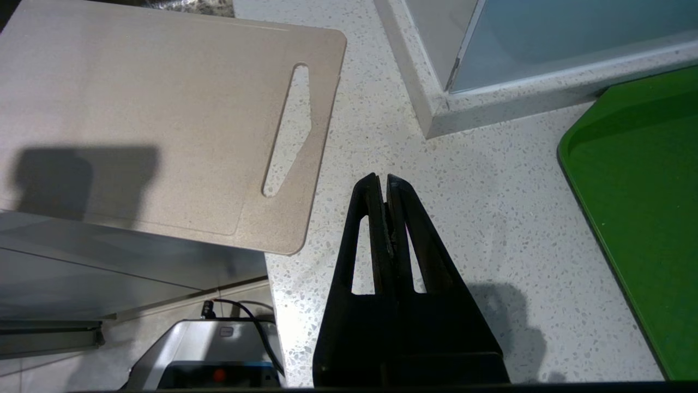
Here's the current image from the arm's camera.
Operator: How far does the cutting board at (152, 108) lie from the point of view of this shot in cm?
Robot: 36.1 cm
Operator: Camera-to-spot at pixel (680, 270) range in cm?
Robot: 29.4 cm
Operator: Depth to the spot at pixel (137, 254), please. (Unit: cm)
Robot: 59.5 cm
Operator: Which is farther from the spot the photo was taken from, the green tray at (643, 191) or the spot at pixel (68, 371)?
Robot: The spot at pixel (68, 371)
Operator: Give me the direct distance from the green tray at (643, 191) to the cutting board at (152, 108). (Unit: cm)
Robot: 48.9 cm
Operator: Along the viewing direction, how far away is the spot at pixel (262, 299) in cm?
Robot: 105.6 cm
Operator: The spot at pixel (253, 285) is how far from the camera in cm?
Robot: 107.5 cm
